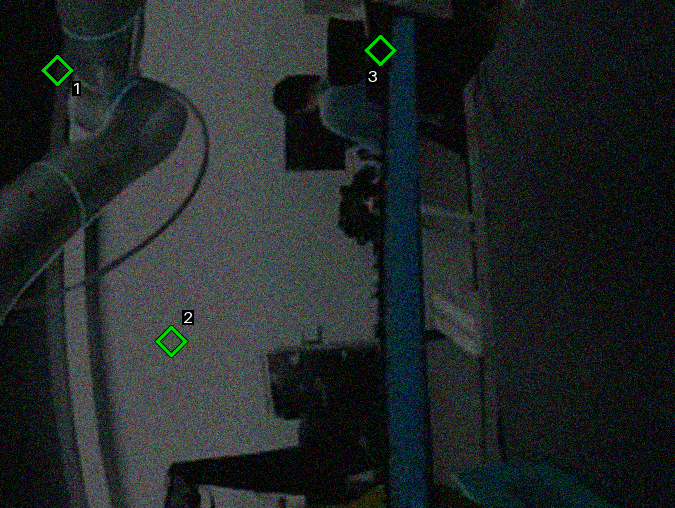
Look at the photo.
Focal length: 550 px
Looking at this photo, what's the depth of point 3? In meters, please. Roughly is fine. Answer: About 2.0 meters
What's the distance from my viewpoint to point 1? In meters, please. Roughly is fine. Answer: About 2.9 meters
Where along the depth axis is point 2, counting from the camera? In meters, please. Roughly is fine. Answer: About 3.2 meters
